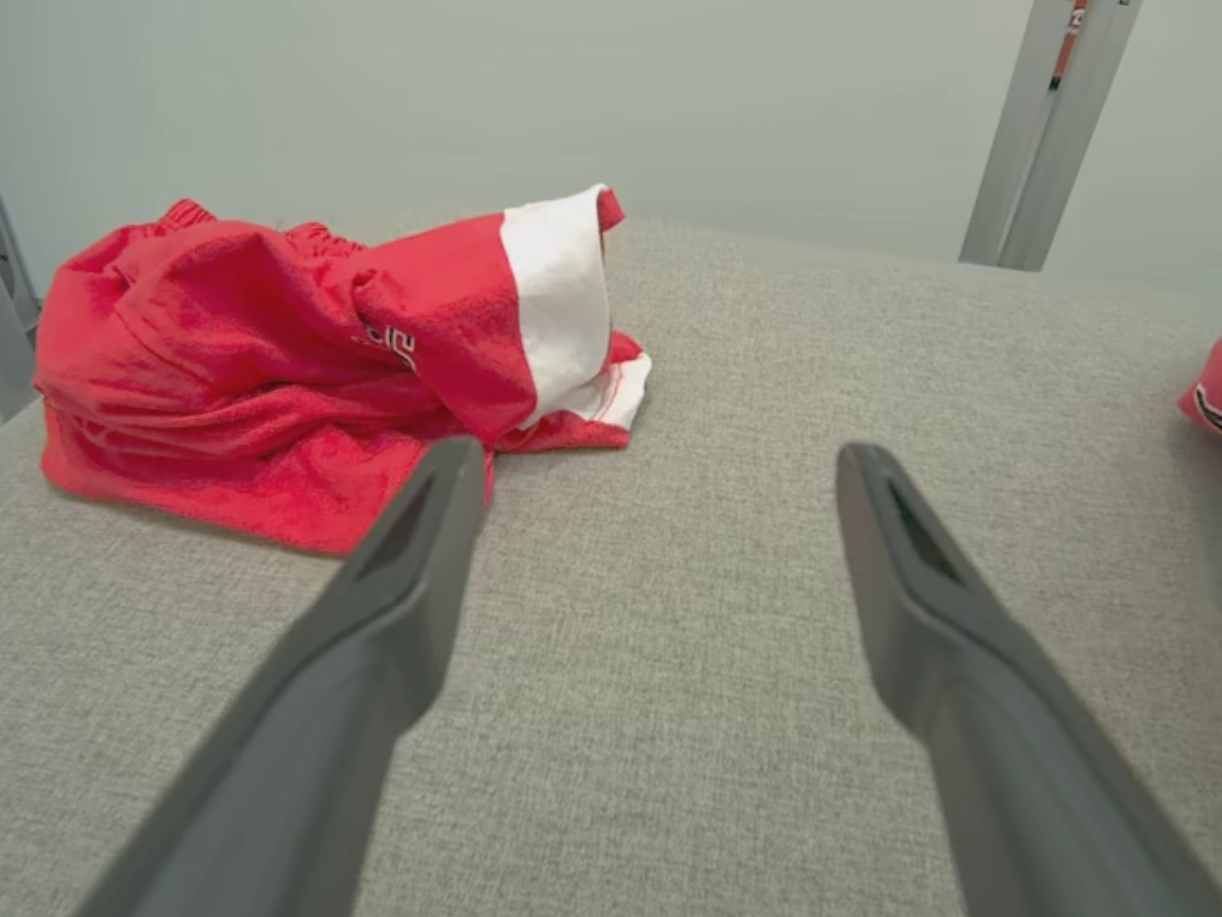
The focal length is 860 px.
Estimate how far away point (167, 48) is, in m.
0.752
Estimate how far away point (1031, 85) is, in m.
0.677
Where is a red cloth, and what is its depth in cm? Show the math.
Pixel: (269, 357)
Edge pixels: (37, 384), (648, 363)
Apparent size = sqrt((648 - 37)^2 + (384 - 363)^2) = 611 px
True size ≈ 19.2 cm
Depth = focal length * true size / apparent size = 860 * 19.2 / 611 = 27.0 cm
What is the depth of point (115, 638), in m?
0.227
